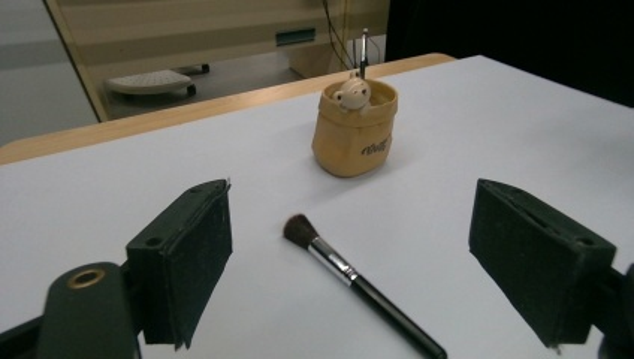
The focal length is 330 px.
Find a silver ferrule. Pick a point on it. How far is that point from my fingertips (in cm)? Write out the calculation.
Where the fingertips would meet: at (345, 200), depth ≈ 11.4 cm
Silver ferrule: at (322, 250), depth ≈ 25.1 cm
Forward = object depth - fingertip depth = 25.1 - 11.4 = 13.7 cm
Right of the fingertips ≈ -0.6 cm
Down from the fingertips ≈ 4.8 cm
Distance = √(forward² + right² + down²) = √(13.7² + (-0.6)² + 4.8²) = 14.5 cm
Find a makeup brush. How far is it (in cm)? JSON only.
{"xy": [299, 234], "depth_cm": 26.1}
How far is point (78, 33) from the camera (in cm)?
113.3
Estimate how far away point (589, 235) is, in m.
0.066
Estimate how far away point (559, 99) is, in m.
0.504
